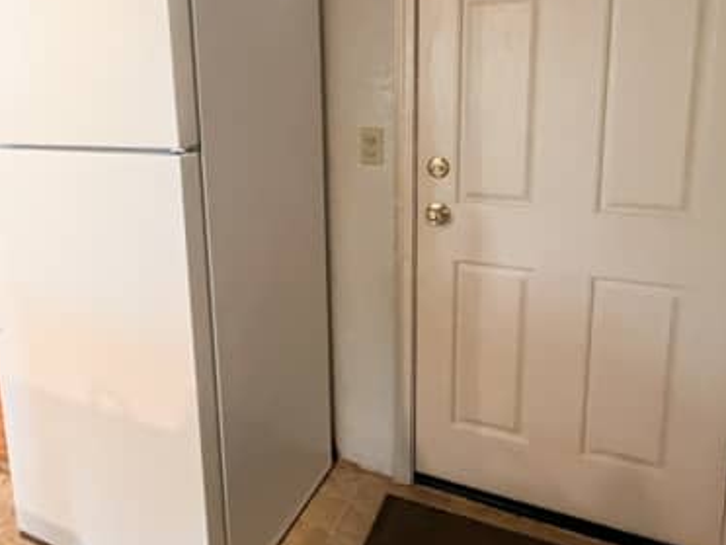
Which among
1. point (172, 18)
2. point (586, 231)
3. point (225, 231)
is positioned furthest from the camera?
point (586, 231)

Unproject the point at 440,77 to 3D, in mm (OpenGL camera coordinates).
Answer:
(206, 561, -1988)

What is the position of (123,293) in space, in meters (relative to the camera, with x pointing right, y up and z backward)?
(-0.58, -0.05, -1.57)

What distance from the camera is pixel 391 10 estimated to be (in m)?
1.98

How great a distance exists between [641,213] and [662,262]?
0.14m

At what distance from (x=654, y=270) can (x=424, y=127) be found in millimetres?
714

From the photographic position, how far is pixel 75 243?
62.6 inches

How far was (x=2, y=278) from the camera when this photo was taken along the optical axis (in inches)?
68.2

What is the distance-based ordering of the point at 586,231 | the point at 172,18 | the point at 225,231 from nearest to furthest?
the point at 172,18, the point at 225,231, the point at 586,231

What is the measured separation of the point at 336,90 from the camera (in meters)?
2.11

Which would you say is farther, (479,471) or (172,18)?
(479,471)

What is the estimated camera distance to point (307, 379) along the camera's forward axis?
215 centimetres

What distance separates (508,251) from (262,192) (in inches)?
29.3

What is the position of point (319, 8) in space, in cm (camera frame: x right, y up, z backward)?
(-14, 80, -203)

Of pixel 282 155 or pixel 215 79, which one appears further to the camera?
pixel 282 155

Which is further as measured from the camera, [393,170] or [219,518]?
[393,170]

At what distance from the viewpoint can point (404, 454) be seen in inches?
91.8

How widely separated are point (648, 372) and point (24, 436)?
1752 mm

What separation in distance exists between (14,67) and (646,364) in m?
1.82

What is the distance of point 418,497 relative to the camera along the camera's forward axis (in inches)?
90.9

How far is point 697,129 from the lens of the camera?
5.94 ft

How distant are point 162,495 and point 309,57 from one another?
1.28 meters

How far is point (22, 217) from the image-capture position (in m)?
1.64
